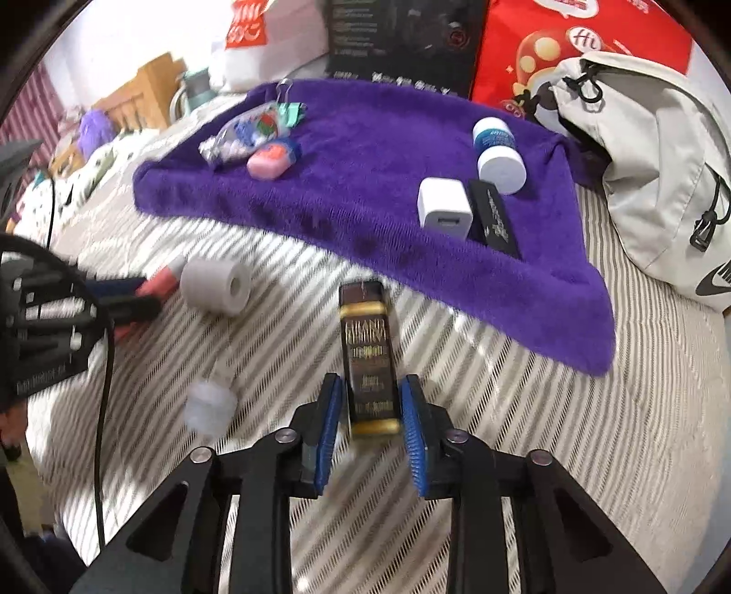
As for point x=140, y=238 and point x=197, y=331, the farther away is point x=140, y=238.
Comparing point x=327, y=550 and the purple towel at x=375, y=137, the more distant object is the purple towel at x=375, y=137.
Point x=443, y=148 appears at a camera distance of 8.3 in.
Point x=394, y=131 appears at a camera distance of 8.9 in.
From the lens, point x=531, y=102 is about 8.0 in away.
Looking through the camera, point x=599, y=299 is about 4.1 in away.
